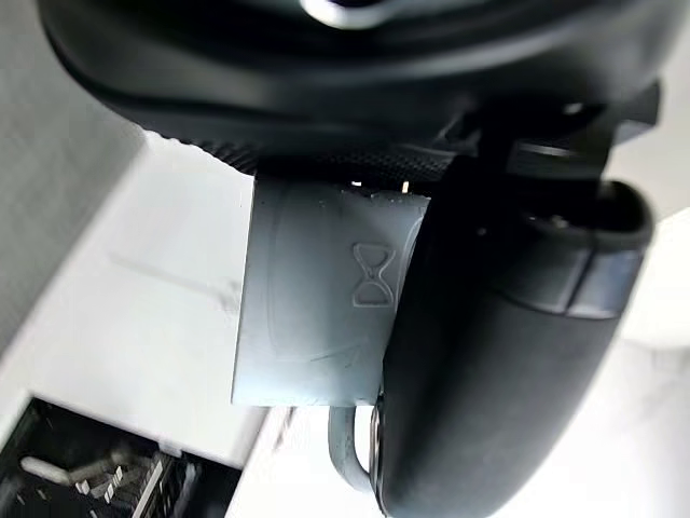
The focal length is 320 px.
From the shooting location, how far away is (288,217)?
81 millimetres

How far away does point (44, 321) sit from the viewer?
2.953 feet

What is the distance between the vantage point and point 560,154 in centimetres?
4.7

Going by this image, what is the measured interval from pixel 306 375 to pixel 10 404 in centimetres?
121.9

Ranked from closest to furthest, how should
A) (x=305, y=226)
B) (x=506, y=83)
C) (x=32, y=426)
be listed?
(x=506, y=83), (x=305, y=226), (x=32, y=426)

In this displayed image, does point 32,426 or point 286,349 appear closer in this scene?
point 286,349

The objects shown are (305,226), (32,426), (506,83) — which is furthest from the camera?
(32,426)

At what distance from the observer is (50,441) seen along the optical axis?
812mm

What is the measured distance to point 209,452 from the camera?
0.853 meters

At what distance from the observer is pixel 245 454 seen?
85.9 cm

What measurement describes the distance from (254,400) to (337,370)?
2.3 centimetres

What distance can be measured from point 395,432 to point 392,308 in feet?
0.093

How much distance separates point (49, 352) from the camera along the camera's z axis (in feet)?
2.882

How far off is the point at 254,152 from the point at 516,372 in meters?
0.064

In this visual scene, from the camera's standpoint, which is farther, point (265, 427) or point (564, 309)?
point (265, 427)

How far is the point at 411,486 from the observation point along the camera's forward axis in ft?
0.225

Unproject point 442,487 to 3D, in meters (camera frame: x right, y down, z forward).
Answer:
(0.017, 0.043, 0.066)

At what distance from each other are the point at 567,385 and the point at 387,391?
1.43 inches

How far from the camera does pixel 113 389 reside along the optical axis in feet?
2.857

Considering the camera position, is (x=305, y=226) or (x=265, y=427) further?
(x=265, y=427)

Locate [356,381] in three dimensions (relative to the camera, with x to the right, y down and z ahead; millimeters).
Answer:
(-1, 28, 86)

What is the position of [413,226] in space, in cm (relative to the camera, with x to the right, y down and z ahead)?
(1.4, -1.2, 8.3)

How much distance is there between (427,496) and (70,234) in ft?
4.151
